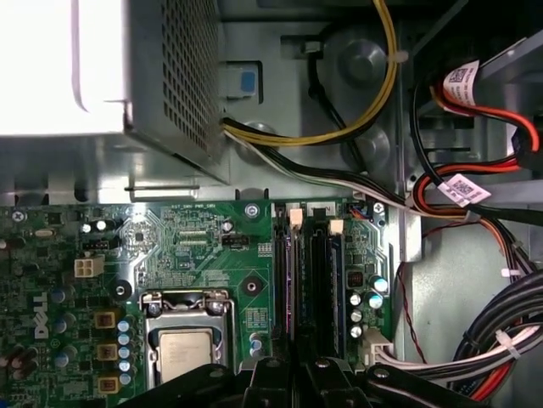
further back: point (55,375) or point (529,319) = point (55,375)
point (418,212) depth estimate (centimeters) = 18.4
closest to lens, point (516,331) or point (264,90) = point (516,331)
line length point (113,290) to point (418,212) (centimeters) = 17.8
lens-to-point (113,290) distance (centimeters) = 19.1
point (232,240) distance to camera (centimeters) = 18.9
